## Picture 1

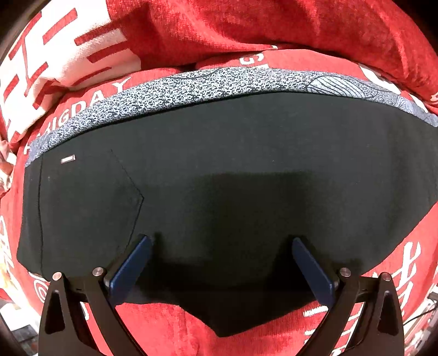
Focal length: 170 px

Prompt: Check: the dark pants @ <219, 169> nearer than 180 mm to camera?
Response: Yes.

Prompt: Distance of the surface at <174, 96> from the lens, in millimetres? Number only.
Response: 134

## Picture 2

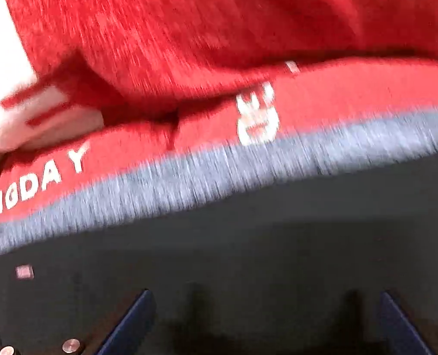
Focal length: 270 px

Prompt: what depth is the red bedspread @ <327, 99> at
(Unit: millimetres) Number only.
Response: 204

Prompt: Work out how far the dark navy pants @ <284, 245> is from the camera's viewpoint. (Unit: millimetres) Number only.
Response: 162

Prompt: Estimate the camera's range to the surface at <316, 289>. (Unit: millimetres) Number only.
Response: 147

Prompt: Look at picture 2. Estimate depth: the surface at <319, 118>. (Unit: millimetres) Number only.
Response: 200

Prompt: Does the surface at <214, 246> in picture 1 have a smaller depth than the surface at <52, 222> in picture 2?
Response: Yes.

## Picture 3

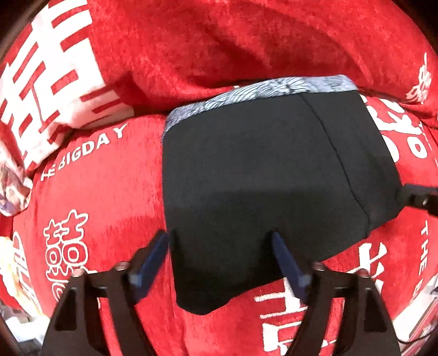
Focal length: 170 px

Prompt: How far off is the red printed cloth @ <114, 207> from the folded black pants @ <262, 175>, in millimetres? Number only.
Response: 208

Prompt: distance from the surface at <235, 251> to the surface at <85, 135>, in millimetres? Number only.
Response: 351

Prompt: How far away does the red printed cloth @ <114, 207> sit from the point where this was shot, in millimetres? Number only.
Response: 211

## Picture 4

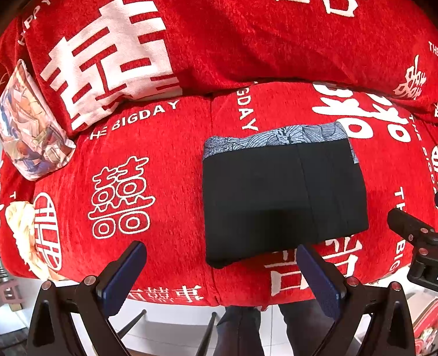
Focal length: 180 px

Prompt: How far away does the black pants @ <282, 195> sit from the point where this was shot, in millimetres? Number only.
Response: 250

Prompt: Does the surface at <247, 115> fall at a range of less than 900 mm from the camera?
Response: Yes.

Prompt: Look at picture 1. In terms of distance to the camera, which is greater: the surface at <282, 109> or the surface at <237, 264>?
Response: surface at <282, 109>

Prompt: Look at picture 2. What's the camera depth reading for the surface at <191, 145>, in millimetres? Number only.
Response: 221

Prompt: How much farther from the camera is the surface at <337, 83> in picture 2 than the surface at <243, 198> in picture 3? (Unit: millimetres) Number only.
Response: 78

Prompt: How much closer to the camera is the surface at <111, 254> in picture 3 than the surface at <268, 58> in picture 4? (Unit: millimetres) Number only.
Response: 128

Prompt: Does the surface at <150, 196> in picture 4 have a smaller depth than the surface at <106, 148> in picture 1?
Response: No.

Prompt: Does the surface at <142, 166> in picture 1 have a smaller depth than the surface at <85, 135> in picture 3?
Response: Yes.

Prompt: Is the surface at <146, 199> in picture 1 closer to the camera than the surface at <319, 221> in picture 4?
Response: Yes.

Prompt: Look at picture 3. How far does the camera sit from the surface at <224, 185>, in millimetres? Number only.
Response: 133

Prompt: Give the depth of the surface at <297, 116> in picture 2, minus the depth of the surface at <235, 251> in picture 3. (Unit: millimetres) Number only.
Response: 88

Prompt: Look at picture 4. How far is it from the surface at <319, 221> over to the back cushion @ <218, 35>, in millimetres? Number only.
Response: 378

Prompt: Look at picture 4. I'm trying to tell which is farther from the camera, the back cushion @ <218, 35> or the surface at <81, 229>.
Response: surface at <81, 229>

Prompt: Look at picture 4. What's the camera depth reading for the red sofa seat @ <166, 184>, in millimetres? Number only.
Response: 359

